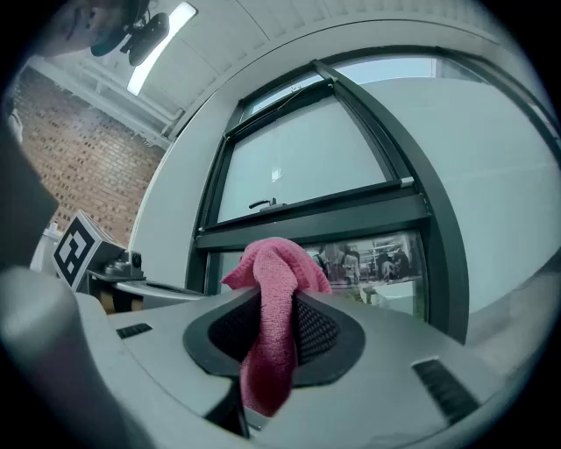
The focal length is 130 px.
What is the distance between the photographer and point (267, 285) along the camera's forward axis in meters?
0.099

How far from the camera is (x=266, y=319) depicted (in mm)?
90

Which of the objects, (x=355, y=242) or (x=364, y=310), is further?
(x=355, y=242)

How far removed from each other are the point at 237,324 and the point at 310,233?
0.303 m

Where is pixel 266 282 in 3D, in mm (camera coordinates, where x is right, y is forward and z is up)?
(-9, 100, -48)

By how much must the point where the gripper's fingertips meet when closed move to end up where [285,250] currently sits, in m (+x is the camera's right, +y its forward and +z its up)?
(0.014, 0.006, 0.029)

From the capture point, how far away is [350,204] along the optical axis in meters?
0.325

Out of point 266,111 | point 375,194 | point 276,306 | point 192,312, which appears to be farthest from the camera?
point 266,111

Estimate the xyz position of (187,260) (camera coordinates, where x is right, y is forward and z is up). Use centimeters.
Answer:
(-45.8, 58.0, -18.9)

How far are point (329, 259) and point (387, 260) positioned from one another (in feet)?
0.571

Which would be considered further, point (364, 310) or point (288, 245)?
point (288, 245)

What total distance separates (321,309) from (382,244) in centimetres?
37.6

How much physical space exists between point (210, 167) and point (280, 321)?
0.929 m

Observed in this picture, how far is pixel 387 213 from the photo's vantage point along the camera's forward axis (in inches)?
10.29

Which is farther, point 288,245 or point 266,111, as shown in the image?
point 266,111

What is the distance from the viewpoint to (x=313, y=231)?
0.348 meters

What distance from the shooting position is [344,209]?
323 millimetres

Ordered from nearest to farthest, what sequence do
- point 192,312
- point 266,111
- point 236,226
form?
point 192,312 < point 236,226 < point 266,111

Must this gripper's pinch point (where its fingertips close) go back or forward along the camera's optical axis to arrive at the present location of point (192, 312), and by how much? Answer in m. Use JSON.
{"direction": "back", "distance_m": 0.053}

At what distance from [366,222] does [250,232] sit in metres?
0.364

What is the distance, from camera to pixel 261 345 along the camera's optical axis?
8.3 cm

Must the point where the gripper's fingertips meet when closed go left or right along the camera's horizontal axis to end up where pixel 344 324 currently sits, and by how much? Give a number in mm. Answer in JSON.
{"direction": "right", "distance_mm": 39}

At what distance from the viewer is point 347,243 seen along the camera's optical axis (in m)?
0.374

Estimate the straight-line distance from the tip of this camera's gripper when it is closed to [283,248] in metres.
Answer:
0.033

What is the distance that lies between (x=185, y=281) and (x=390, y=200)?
86.3 centimetres

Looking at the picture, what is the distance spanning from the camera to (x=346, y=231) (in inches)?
12.24

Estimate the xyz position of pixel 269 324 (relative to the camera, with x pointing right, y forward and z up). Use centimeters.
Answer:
(-0.6, 8.8, -7.9)
